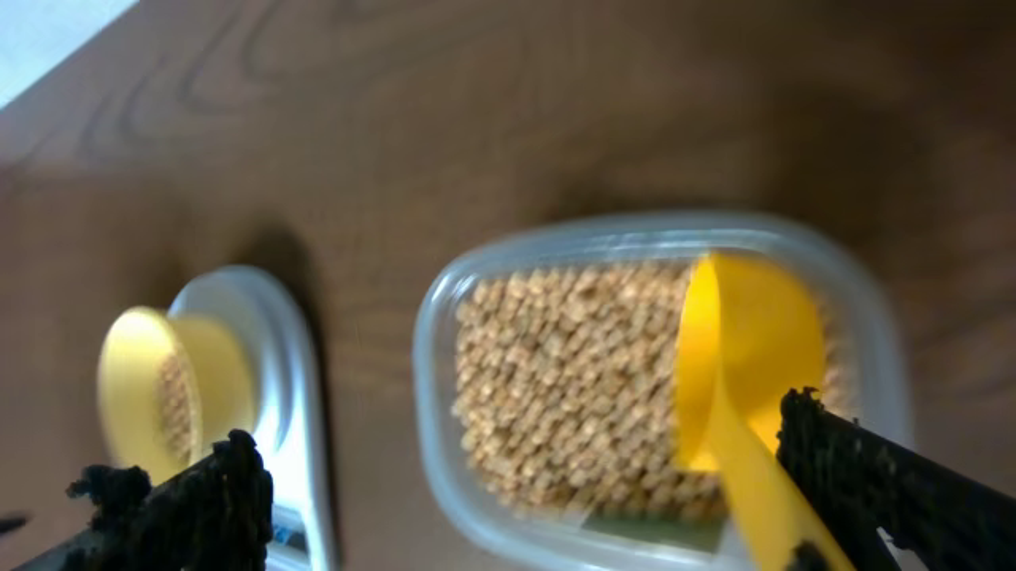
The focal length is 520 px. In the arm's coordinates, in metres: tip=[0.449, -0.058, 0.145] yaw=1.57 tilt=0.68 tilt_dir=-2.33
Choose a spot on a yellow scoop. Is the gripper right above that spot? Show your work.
Yellow scoop: pixel (750, 338)
Going straight down, the gripper lands at: (653, 386)
Offset right in the picture: about 0.034 m
Offset up in the picture: about 0.021 m
Picture right, in the arm's axes = (cos(yaw), sin(yaw)) = (cos(1.57), sin(1.57)) = (0.001, 1.000)
Picture up, in the arm's axes = (-sin(yaw), cos(yaw)) = (-1.000, 0.001)
Move = offset right * picture right + offset up * picture up = 0.034 * (0.001, 1.000) + 0.021 * (-1.000, 0.001) = (-0.021, 0.034) m
Target = tip + move = (0.449, -0.058) + (-0.021, 0.034) = (0.428, -0.024) m
Length of the move = sqrt((-0.021)^2 + 0.034^2) = 0.040 m
Lined up (within 0.02 m)? 0.040 >= 0.02, so no
